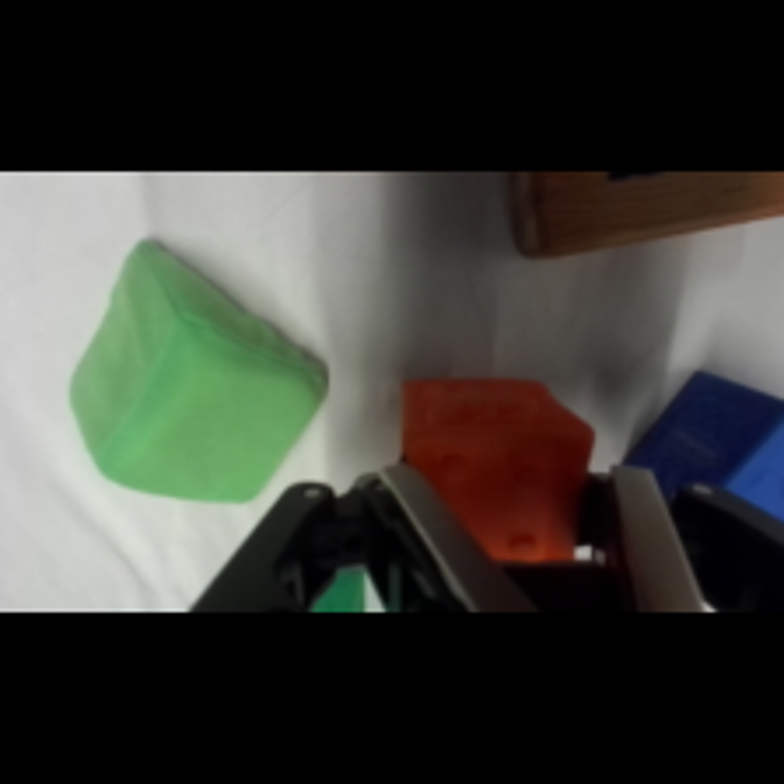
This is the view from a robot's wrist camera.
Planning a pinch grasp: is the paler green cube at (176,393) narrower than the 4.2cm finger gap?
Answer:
No
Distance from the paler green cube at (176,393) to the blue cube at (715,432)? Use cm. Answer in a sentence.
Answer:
The distance separating the blue cube at (715,432) and the paler green cube at (176,393) is roughly 20.1cm.
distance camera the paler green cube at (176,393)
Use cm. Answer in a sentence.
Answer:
Seen from the camera, the paler green cube at (176,393) lies at a depth of 15.2cm.
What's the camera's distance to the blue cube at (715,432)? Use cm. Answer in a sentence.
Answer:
In camera coordinates, the blue cube at (715,432) has a depth of 16.0cm.
